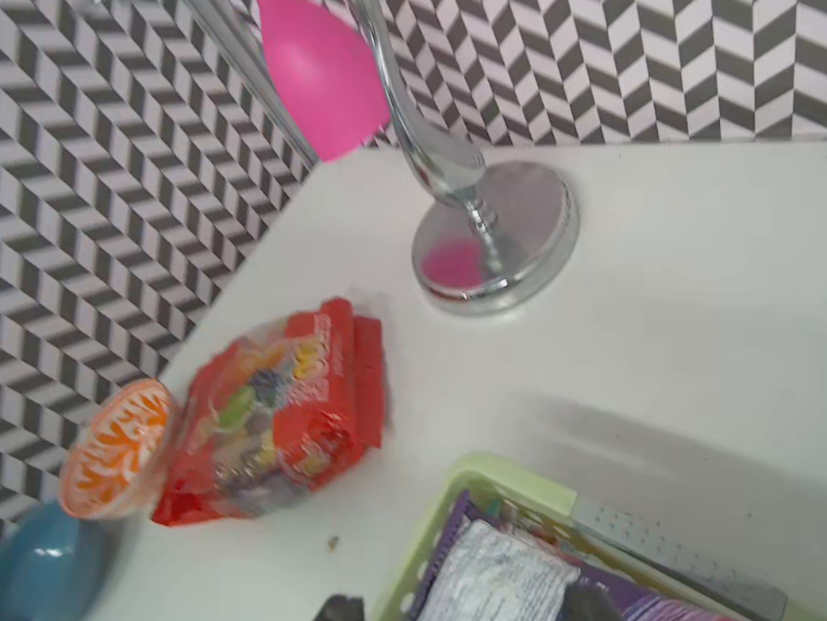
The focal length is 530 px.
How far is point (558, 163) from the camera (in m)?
0.500
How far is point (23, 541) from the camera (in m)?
0.483
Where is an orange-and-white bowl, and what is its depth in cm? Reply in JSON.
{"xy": [118, 457], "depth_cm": 46.7}
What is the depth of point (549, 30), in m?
0.430
